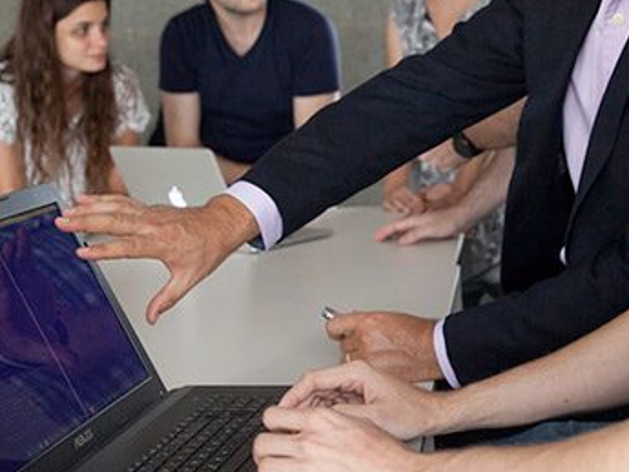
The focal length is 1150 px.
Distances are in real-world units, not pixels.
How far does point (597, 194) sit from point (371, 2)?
10.4ft

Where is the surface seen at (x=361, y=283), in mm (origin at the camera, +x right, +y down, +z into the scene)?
(89, 89, 2154)

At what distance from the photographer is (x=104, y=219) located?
4.37ft

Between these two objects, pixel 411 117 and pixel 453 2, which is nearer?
pixel 411 117

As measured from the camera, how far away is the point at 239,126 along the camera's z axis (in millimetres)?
4155

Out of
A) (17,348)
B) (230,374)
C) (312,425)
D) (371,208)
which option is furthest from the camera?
(371,208)

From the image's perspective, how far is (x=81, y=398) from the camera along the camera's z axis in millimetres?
1278

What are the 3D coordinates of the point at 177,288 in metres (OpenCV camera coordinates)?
(-0.16, 0.06, 1.38)

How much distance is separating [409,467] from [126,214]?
53 cm

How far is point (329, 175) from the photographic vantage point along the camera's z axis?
67.7 inches

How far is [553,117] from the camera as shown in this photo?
67.6 inches

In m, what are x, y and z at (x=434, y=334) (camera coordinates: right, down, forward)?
(0.16, 0.13, 1.52)

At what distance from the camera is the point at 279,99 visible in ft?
13.5

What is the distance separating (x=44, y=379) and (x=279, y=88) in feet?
9.70

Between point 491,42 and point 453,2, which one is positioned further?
point 453,2

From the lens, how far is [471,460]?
961 mm

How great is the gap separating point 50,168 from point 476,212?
161 cm

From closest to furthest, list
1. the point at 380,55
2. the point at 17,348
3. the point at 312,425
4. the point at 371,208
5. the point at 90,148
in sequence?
1. the point at 312,425
2. the point at 17,348
3. the point at 371,208
4. the point at 90,148
5. the point at 380,55

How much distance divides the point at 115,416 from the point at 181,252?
0.72 feet

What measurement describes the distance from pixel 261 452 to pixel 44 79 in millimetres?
2841

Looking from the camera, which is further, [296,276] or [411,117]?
[296,276]

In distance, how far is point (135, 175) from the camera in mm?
2741

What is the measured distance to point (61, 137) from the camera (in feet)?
12.0
